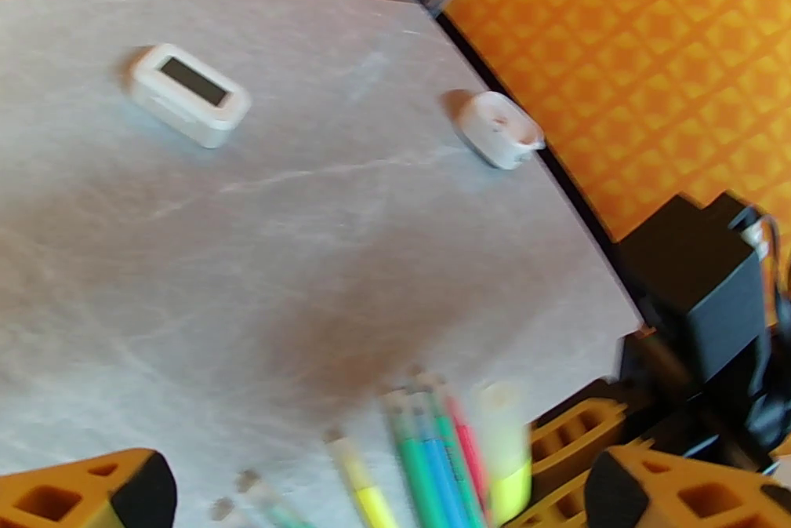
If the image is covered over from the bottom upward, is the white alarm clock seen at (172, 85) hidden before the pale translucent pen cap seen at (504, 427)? No.
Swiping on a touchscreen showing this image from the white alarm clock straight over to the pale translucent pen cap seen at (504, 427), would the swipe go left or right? Right.
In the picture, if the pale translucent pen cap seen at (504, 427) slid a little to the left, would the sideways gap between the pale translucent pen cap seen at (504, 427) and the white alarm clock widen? No.
